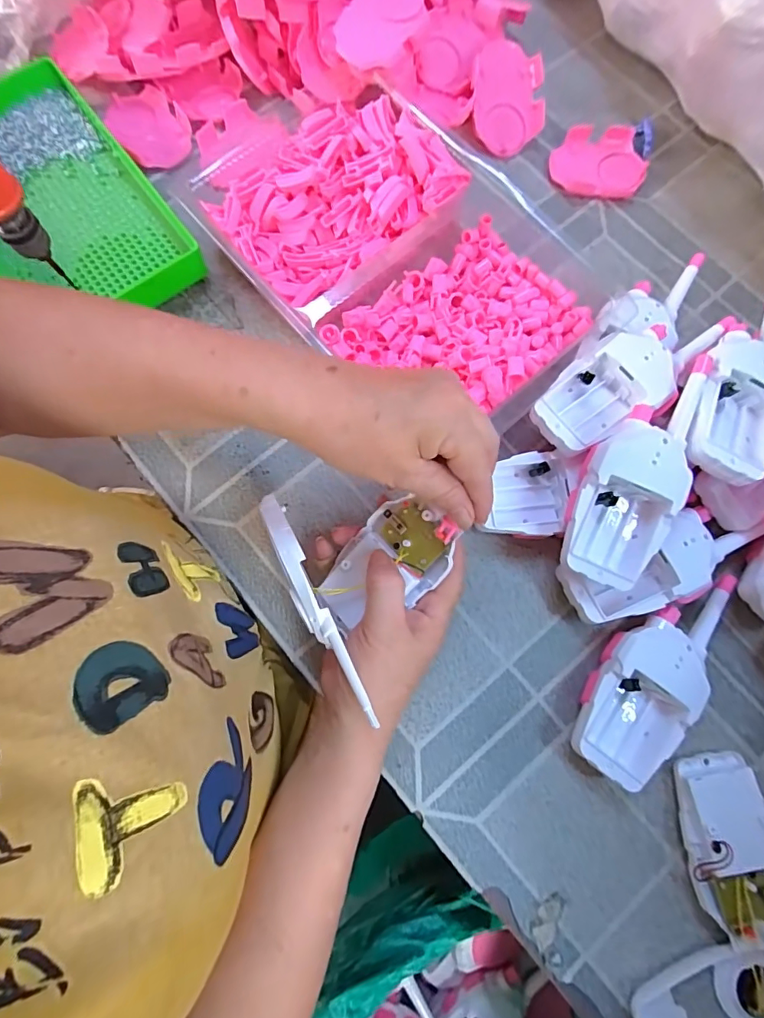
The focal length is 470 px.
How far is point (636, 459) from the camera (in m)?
0.303
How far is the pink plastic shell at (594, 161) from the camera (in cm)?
42.9
